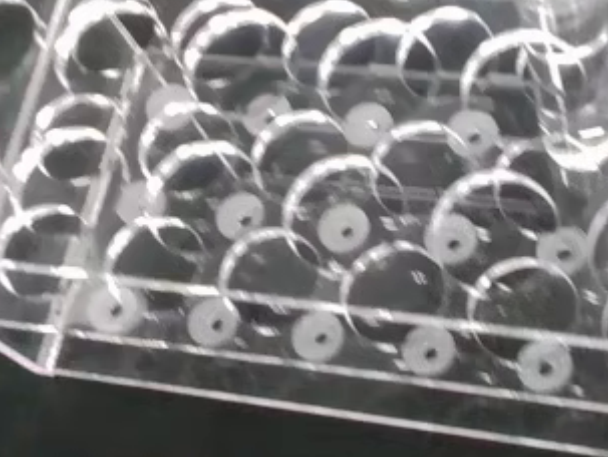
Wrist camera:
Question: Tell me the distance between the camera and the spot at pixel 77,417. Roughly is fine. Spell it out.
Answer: Ten inches

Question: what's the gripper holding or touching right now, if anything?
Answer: can't tell, no gripper clearly visible

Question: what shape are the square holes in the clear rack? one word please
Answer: round

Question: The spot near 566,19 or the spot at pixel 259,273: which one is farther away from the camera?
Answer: The spot at pixel 259,273

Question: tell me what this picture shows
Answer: a blurry close-up of a clear plastic rack with rows of round holes and whitish discs with dark centers below them, on a dark surface.

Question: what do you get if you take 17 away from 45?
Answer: 45 minus 17 is 28.

